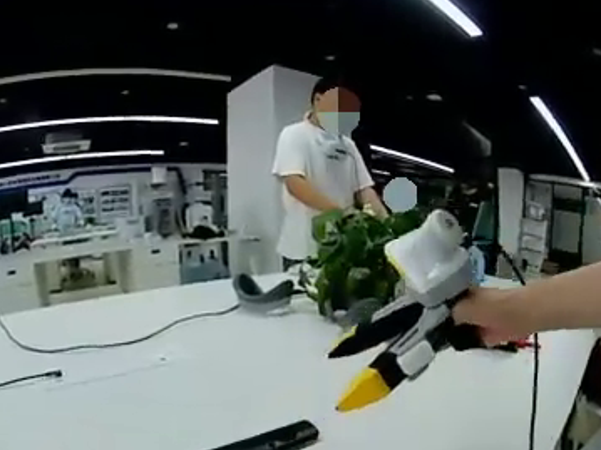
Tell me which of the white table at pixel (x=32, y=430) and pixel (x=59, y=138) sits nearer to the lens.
the white table at pixel (x=32, y=430)
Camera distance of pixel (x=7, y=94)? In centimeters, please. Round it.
267 centimeters
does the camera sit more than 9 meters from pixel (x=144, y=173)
no
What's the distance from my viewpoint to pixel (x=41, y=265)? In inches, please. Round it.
93 inches
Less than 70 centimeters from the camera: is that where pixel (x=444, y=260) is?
yes
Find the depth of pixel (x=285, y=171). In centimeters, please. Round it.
167 centimeters
